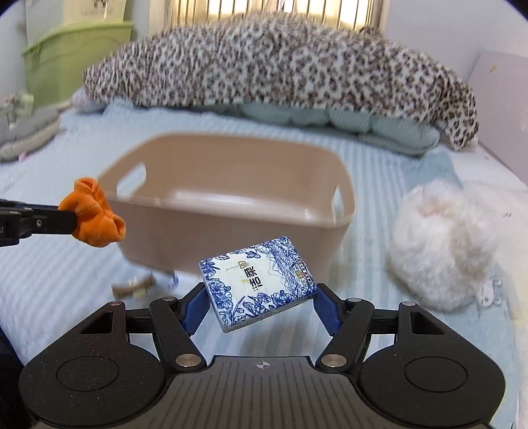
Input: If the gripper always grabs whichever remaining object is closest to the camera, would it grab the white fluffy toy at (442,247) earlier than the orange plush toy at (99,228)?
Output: no
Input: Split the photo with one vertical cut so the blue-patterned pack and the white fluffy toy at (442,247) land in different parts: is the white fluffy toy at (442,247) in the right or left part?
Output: right
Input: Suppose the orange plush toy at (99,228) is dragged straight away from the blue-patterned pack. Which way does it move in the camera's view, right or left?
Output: left
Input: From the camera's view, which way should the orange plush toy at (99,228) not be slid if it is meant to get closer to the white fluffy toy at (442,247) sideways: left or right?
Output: left
